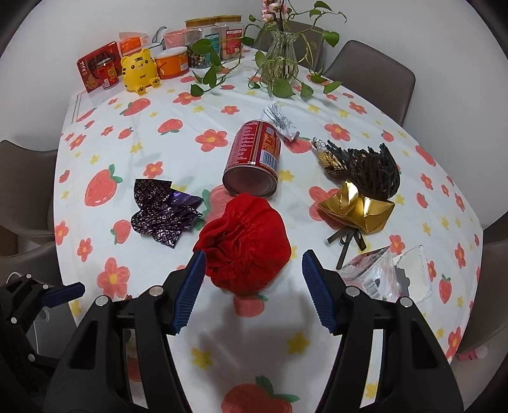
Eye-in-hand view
> Making a collage where they overlap and the real depth order is kept, which of the red cloth ball at (246, 246) or the flowering plant at (277, 75) goes behind?
The flowering plant.
> A robot must reject the incorrect claim about distance to the camera. Which does it reject: the flowering plant at (277, 75) is nearer or the red cloth ball at (246, 246) is nearer?
The flowering plant is nearer.
> Which is nearer to bumping into the top border of the picture: the flowering plant at (277, 75) or the red cloth ball at (246, 246)?
The flowering plant.
> Which is safer from a crop that removes the bottom part of the photo, the red cloth ball at (246, 246) or the flowering plant at (277, 75)?
The flowering plant.
